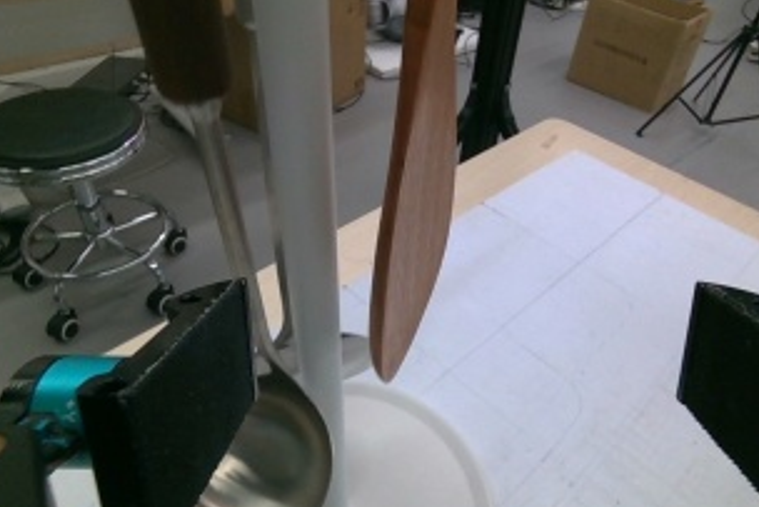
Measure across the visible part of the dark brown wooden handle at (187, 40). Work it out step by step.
Actual size: about 1.6 cm
Endpoints: (145, 46), (224, 36)
Size in pixels = sqrt((224 - 145)^2 + (46 - 36)^2) = 80 px
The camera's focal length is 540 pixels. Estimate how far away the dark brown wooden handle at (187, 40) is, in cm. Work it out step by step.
Distance from the camera = focal length * actual size / size in pixels = 540 * 1.6 / 80 = 10.8 cm
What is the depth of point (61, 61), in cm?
207.6
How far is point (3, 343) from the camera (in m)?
1.188
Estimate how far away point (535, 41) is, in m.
2.687
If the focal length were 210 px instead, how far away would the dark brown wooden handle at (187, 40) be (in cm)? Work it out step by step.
Distance from the camera = focal length * actual size / size in pixels = 210 * 1.6 / 80 = 4.2 cm
